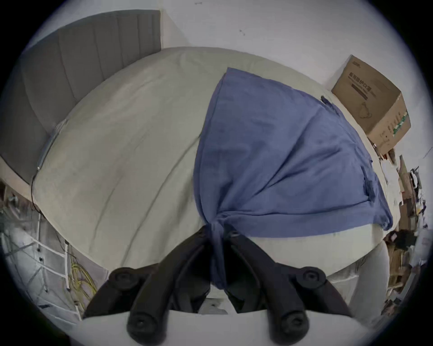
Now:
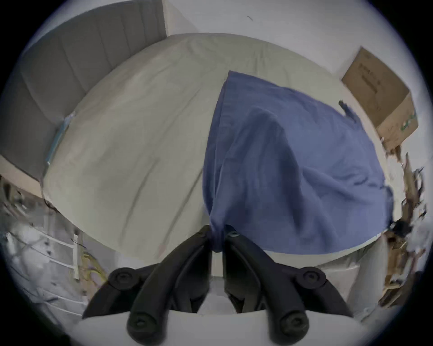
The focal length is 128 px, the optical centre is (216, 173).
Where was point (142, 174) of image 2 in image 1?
[108, 191]
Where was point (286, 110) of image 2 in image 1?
[262, 123]
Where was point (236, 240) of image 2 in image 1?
on the gripper
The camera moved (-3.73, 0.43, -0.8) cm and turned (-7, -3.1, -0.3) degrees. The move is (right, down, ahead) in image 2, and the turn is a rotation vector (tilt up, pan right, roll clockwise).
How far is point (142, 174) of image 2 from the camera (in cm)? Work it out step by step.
In image 1: (108, 191)
Lens distortion: too large to triangulate
Depth by eye ≈ 13.9 cm
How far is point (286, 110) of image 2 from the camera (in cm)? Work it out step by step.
In image 1: (262, 123)
Lens distortion: too large to triangulate
Depth by eye ≈ 18.9 cm
